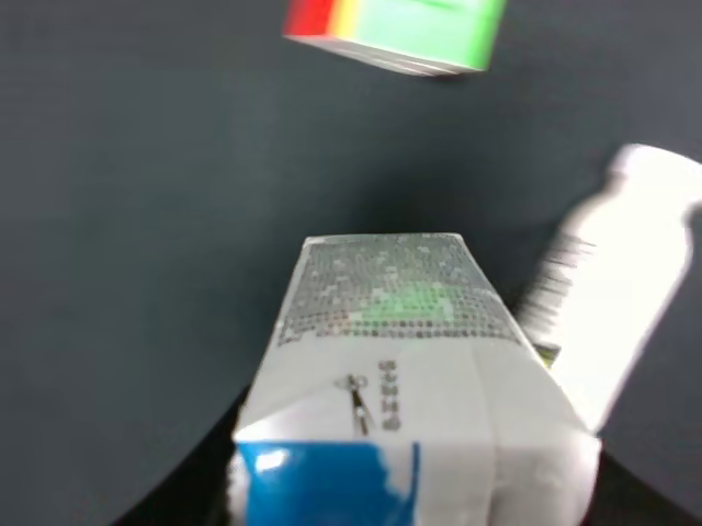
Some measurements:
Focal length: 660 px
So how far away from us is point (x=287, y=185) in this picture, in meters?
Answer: Its depth is about 0.294 meters.
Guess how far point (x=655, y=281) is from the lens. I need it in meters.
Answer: 0.338 meters from the camera.
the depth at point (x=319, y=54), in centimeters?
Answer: I'd estimate 28.4 centimeters.
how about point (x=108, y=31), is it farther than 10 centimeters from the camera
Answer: yes
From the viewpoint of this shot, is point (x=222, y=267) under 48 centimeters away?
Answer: yes
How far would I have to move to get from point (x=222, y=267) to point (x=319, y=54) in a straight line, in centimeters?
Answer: Looks like 10.1 centimeters.
